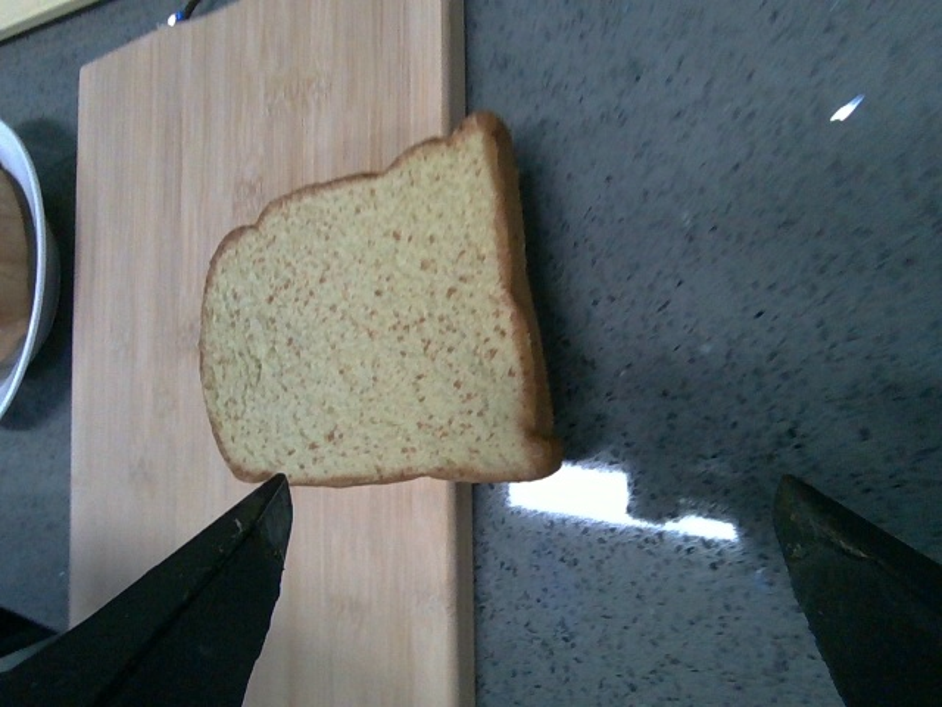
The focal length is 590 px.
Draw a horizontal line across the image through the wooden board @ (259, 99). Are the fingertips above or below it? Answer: In the image, the fingertips are below the wooden board @ (259, 99).
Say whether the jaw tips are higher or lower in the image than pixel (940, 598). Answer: In the image, the jaw tips appear higher than pixel (940, 598).
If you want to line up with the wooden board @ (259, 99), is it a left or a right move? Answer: Left.
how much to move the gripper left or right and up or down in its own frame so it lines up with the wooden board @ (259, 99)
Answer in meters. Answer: You'd move 0.102 m left and 0.041 m up.
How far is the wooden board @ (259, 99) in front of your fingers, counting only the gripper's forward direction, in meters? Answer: About 0.203 m, forward only.
